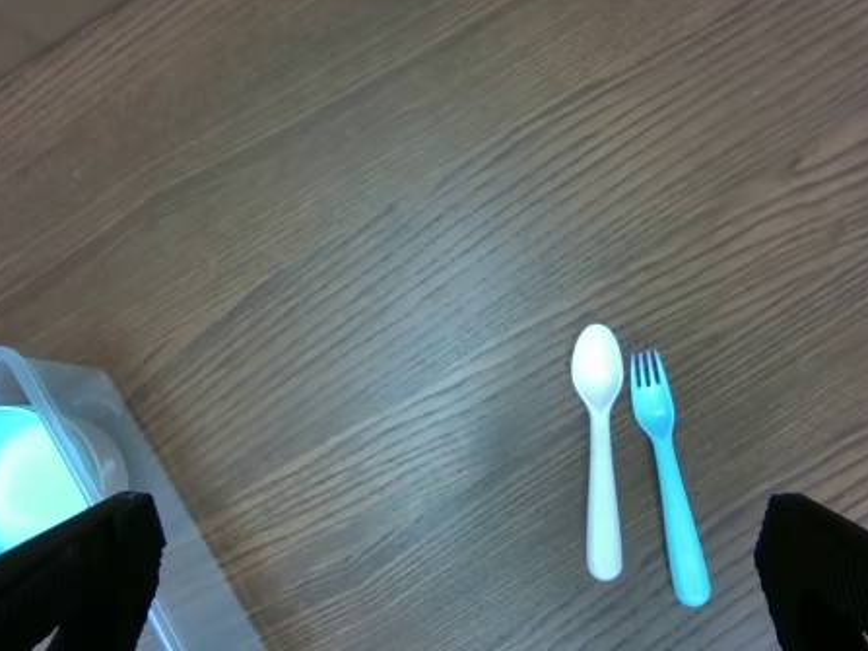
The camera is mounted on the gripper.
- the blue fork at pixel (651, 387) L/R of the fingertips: right
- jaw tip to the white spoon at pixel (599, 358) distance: 32.4 centimeters
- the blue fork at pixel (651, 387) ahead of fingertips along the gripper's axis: 27.2 centimeters
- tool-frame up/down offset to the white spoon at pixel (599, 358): down by 13.1 centimeters
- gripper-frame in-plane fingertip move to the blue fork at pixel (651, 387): right by 12.8 centimeters / down by 14.8 centimeters
